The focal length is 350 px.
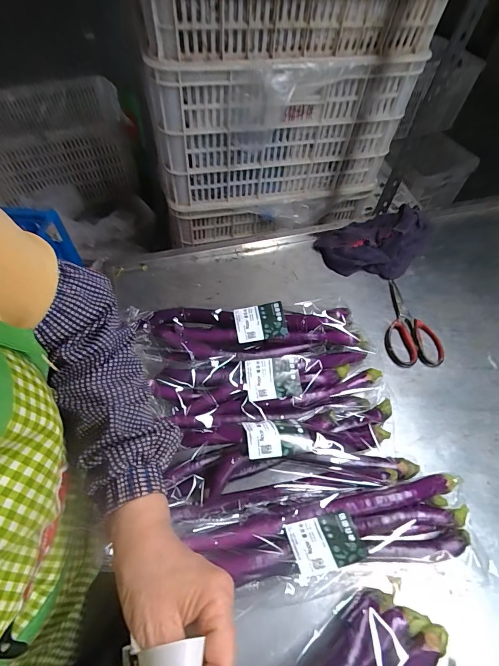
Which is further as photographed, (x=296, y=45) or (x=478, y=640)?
(x=296, y=45)

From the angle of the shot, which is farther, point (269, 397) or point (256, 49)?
point (256, 49)

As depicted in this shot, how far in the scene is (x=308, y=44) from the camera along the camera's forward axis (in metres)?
0.681

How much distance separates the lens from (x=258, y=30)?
1.996 ft

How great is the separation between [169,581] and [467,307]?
27.72 inches

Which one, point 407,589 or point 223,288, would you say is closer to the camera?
point 407,589

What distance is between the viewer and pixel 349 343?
566mm

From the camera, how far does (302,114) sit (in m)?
0.799

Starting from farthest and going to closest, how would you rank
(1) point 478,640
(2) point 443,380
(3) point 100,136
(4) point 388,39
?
(3) point 100,136 > (4) point 388,39 > (2) point 443,380 > (1) point 478,640

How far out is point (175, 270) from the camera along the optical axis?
699 millimetres

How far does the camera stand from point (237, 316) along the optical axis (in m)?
0.573

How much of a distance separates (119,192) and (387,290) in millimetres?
1360

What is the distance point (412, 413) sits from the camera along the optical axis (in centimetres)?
55.9

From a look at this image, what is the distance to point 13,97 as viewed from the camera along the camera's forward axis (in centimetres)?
151.0

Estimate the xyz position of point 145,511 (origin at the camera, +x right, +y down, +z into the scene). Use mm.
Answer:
(-82, 140, 273)

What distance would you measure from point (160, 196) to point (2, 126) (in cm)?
65.7

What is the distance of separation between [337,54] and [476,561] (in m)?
0.924

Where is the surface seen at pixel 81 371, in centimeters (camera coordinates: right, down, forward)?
(-15.1, 3.5, 31.1)

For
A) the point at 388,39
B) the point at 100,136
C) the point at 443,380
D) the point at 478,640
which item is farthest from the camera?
the point at 100,136

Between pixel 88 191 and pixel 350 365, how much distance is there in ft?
4.891

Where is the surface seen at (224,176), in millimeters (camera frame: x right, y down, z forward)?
(-64, -393, 874)

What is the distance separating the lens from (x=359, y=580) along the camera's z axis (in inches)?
16.74

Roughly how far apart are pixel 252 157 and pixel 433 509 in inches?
31.52
